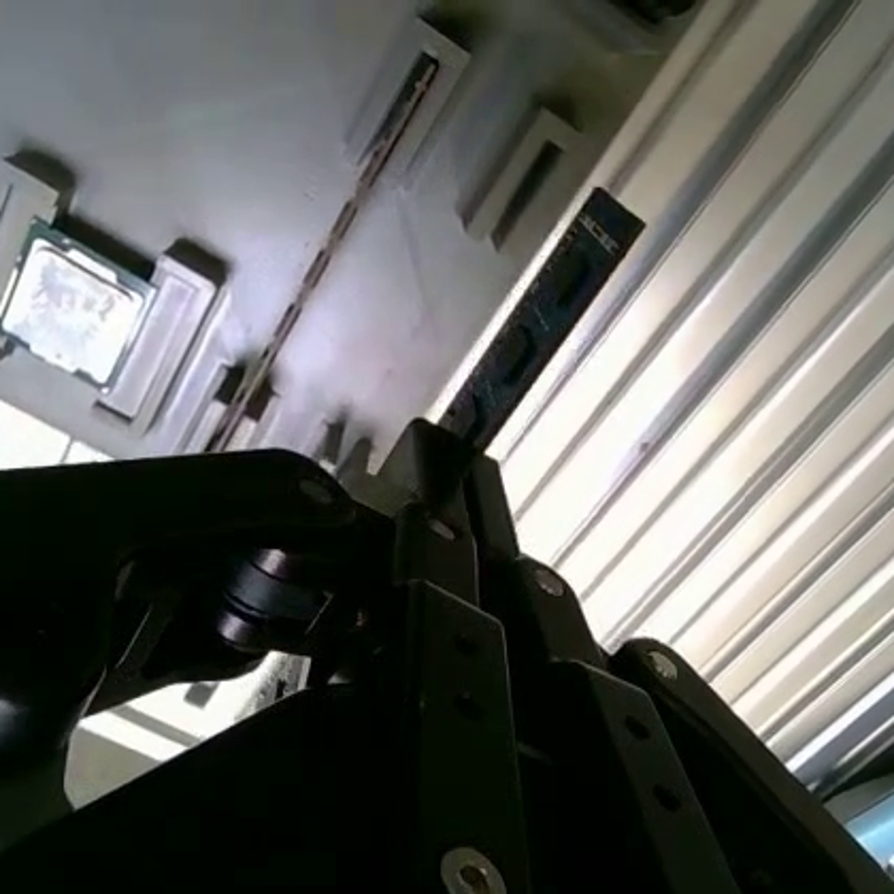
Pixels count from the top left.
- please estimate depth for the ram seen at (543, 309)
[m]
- 0.145 m, roughly.
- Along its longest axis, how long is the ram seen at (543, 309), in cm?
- It measures roughly 4.8 cm.
